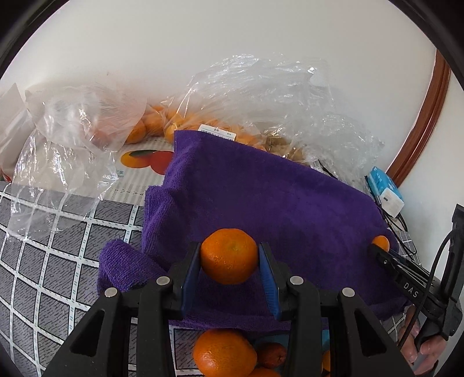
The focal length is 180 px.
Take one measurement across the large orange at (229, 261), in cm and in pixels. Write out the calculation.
True size: about 3.6 cm
Edge pixels: (229, 228), (229, 284)
Apparent size = 284 - 228 = 56 px
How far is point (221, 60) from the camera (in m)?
0.244
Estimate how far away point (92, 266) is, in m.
0.107
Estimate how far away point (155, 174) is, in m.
0.205
